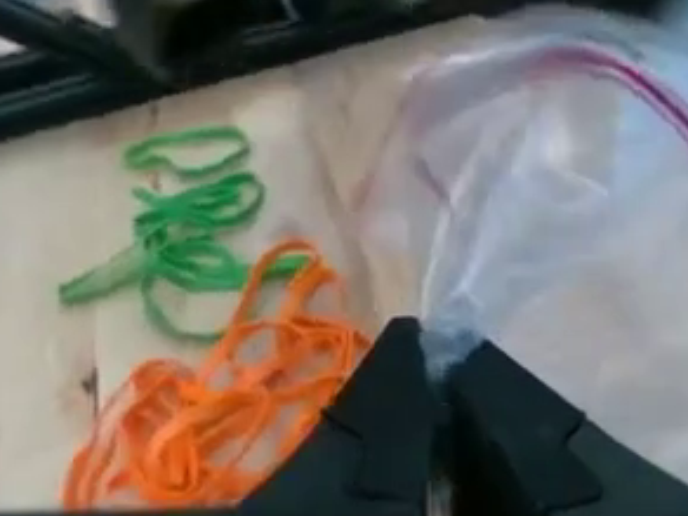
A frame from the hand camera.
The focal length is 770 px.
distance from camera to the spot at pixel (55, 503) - 30.5 cm
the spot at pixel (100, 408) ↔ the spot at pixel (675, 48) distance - 27.2 cm
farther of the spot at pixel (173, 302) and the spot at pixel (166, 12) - the spot at pixel (173, 302)
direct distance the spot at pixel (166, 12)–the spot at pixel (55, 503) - 23.1 cm
